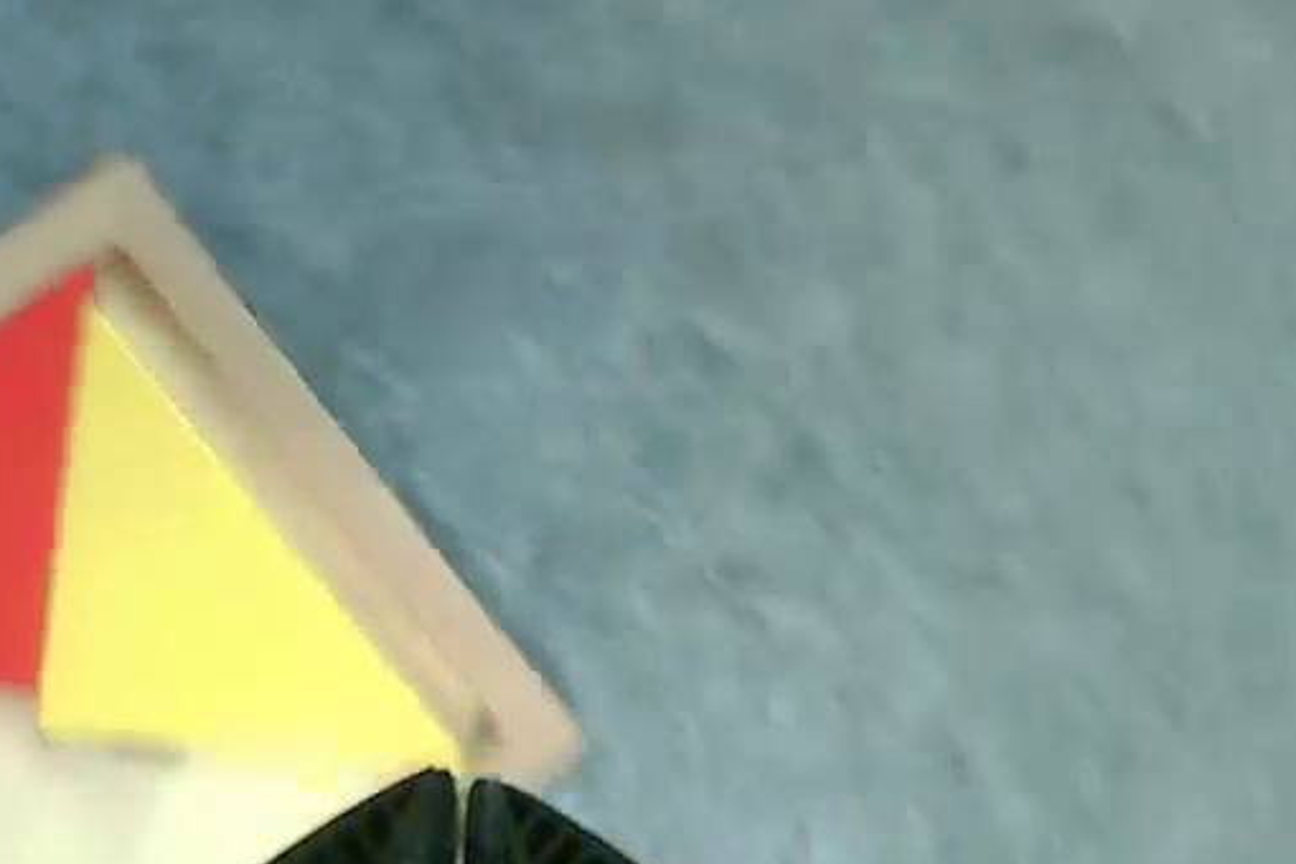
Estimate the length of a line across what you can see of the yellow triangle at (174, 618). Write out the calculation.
True size ≈ 4.7 cm
Edges: (44, 726), (279, 532)
Apparent size = √((279 − 44)² + (726 − 532)²) = 305 px
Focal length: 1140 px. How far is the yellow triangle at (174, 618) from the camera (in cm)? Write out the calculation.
Distance = focal length × true size ÷ apparent size = 1140 × 4.7 ÷ 305 = 17.6 cm
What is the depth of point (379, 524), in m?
0.185
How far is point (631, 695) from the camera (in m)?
0.202
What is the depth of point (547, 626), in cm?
19.9
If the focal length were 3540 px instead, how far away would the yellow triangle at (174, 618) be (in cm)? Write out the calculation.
Distance = focal length × true size ÷ apparent size = 3540 × 4.7 ÷ 305 = 54.6 cm
